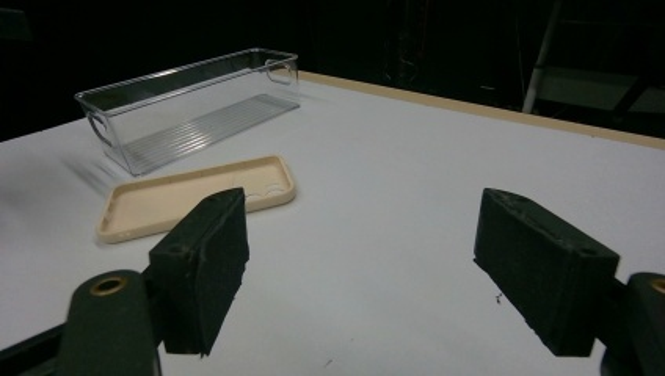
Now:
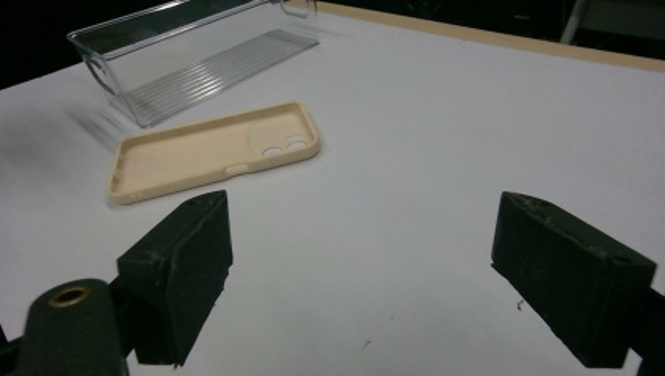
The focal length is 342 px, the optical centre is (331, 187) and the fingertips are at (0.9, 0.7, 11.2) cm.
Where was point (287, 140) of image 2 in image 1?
[267, 188]
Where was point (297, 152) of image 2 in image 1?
[274, 198]
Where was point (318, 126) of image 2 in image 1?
[295, 176]
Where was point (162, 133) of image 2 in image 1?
[152, 181]
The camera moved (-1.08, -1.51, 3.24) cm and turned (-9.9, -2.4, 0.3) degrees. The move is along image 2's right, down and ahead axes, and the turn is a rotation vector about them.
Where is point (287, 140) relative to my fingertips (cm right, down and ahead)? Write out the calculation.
In image 1: (267, 188)
Lens distortion: small
With the camera's turn undone = (267, 188) rotated by (9.9, 2.4, -0.3) degrees = (281, 129)
Parallax in y = 129 - 140 = -11 px
Pixels from centre = 129 - 187 = -58 px
Depth = (focal length * move down - pixels from centre * move ahead) / parallax = (342 * (-1.51) - (-58) * 3.24) / (-11) = (-516.42 - (-187.92)) / (-11) = -328.5 / (-11) = 29.9 cm
Right of the camera = (x - centre x) * depth / focal length = (287 - 331) * 29.9 / 342 = -3.8 cm
Down from the camera = (y - centre y) * depth / focal length = (140 - 187) * 29.9 / 342 = -4.1 cm
Offset = (right, down, depth) - fingertips = (-3.8, -4.1, 29.9) - (0.9, 0.7, 11.2) = (-4.7, -4.8, 18.7) cm
Is that point where the fingertips would close? no
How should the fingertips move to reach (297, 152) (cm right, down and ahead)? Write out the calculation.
In image 1: (274, 198)
Lens distortion: small
With the camera's turn undone = (274, 198) rotated by (9.9, 2.4, -0.3) degrees = (288, 139)
Parallax in y = 139 - 152 = -13 px
Pixels from centre = 139 - 187 = -48 px
Depth = (focal length * move down - pixels from centre * move ahead) / parallax = (342 * (-1.51) - (-48) * 3.24) / (-13) = (-516.42 - (-155.52)) / (-13) = -360.9 / (-13) = 27.8 cm
Right of the camera = (x - centre x) * depth / focal length = (297 - 331) * 27.8 / 342 = -2.8 cm
Down from the camera = (y - centre y) * depth / focal length = (152 - 187) * 27.8 / 342 = -2.8 cm
Offset = (right, down, depth) - fingertips = (-2.8, -2.8, 27.8) - (0.9, 0.7, 11.2) = (-3.7, -3.5, 16.6) cm
Is that point where the fingertips would close? no
